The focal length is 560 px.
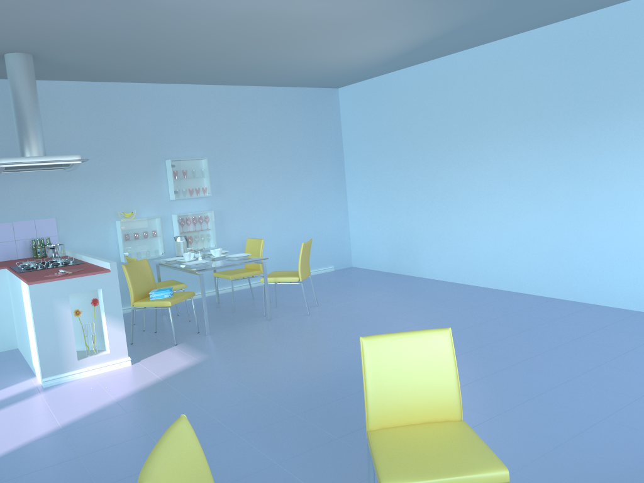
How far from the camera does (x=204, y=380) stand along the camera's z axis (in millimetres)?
3780

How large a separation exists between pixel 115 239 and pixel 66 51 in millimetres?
2155

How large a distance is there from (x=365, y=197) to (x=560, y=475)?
5.44 meters

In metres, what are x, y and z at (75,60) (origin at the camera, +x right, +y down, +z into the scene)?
(-2.17, -1.59, 4.91)

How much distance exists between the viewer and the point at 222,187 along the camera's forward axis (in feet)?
22.2

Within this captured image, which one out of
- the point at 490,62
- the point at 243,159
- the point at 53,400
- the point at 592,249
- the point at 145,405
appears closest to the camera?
the point at 145,405

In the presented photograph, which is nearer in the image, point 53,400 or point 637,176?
point 53,400

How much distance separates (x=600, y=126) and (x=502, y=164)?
3.33 ft

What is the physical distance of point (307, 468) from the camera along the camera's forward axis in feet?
8.25

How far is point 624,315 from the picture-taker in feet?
14.6

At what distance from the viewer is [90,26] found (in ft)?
13.0

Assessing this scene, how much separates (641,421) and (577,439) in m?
0.39

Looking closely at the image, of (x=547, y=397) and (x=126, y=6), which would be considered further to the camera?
(x=126, y=6)

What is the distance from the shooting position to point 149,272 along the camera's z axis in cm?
506

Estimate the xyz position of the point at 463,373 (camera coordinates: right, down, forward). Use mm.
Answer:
(891, 832, 3503)

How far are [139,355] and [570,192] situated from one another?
155 inches

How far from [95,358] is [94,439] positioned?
1.21m

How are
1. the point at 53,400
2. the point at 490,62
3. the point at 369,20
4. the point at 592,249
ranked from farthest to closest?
the point at 490,62 → the point at 592,249 → the point at 369,20 → the point at 53,400

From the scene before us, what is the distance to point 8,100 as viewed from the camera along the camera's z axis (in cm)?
543

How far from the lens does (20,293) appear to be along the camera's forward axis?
14.1ft

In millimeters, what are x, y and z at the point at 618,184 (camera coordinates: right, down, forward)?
(2427, -466, 4565)

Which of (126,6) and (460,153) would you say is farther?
(460,153)

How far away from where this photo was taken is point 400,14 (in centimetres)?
433
